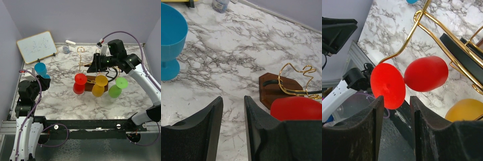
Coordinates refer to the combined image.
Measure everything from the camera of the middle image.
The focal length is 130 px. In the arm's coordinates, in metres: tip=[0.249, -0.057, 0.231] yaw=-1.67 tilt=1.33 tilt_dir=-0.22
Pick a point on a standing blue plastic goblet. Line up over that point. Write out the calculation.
Standing blue plastic goblet: pixel (161, 30)
Going straight down, the gripper lands at: (197, 122)
Error right in the picture ≈ -0.108 m
Error up in the picture ≈ 0.156 m
Picture right, in the arm's axes = (cos(yaw), sin(yaw)) = (cos(-1.67), sin(-1.67)) = (-0.099, -0.995)
Picture up, in the arm's axes = (-sin(yaw), cos(yaw)) = (0.995, -0.099)
Move = error right × picture right + error up × picture up = -0.108 × (-0.099, -0.995) + 0.156 × (0.995, -0.099) = (0.166, 0.092) m
Goal = tip + move = (0.249, -0.057) + (0.166, 0.092) = (0.415, 0.035) m
Length of the move = √(0.166² + 0.092²) = 0.190 m
Lined up to begin with (within 0.02 m)? 0.190 ≥ 0.02, so no
